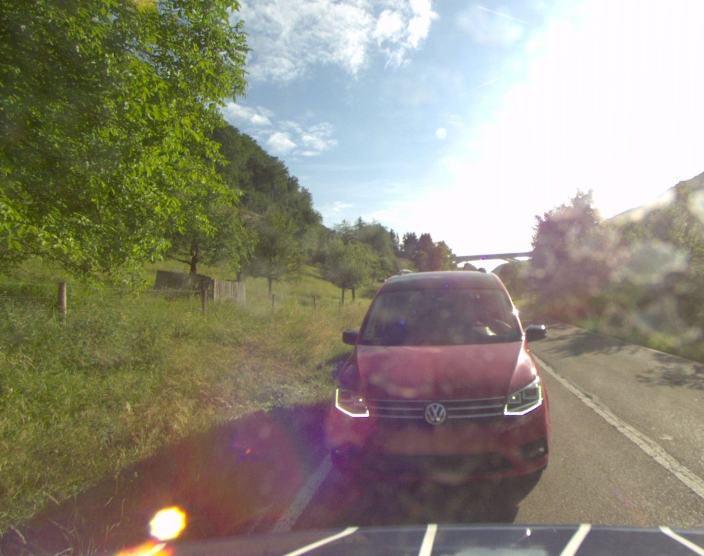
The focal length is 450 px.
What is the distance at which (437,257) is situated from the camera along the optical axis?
65601 millimetres

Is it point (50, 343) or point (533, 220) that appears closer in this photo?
point (50, 343)

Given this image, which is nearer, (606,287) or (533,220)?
(606,287)

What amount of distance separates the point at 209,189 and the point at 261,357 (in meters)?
4.00

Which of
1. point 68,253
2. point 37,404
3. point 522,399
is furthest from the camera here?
point 68,253

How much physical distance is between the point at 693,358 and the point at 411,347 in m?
7.35

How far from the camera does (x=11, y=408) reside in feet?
18.0

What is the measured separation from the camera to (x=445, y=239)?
6724 centimetres

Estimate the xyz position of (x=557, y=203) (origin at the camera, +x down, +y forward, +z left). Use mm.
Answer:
(-5575, 32039, -15622)

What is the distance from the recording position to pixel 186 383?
24.1ft

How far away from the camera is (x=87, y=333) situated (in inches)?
314

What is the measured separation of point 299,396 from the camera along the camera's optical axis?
24.6ft

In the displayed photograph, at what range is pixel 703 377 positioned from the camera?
6.90m

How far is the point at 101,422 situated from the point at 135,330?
425cm

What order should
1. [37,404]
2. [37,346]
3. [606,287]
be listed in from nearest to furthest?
[37,404] → [37,346] → [606,287]

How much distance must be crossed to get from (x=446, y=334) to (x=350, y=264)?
2736 centimetres

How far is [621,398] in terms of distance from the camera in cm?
605

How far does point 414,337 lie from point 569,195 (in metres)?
32.1

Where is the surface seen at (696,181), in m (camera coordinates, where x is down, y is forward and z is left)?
(-4.69, 19.39, -16.64)

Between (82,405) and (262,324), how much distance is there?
8.17 metres

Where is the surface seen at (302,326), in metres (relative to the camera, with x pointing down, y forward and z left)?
(1.39, 13.29, 1.24)

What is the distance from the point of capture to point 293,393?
7.54m
